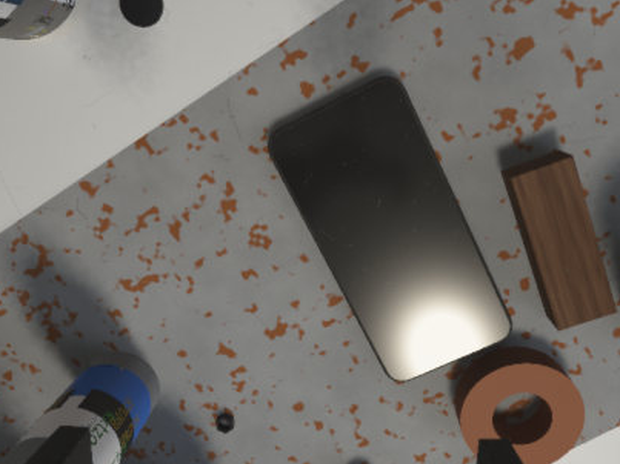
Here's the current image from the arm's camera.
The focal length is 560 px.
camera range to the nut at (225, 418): 0.33 m.
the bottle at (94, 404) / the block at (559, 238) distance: 0.24 m.
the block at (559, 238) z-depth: 0.27 m.
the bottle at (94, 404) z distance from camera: 0.28 m.
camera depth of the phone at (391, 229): 0.29 m.
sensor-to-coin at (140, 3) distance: 0.27 m.
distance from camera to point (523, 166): 0.27 m.
